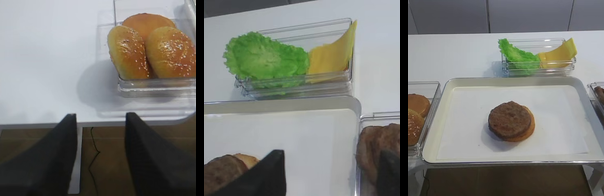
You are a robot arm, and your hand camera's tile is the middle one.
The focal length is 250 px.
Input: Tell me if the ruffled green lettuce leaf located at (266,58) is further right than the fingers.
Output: no
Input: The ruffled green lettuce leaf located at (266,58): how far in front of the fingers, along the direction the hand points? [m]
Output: 0.368 meters more.
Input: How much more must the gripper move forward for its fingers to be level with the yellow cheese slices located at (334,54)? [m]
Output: 0.351 meters ahead.
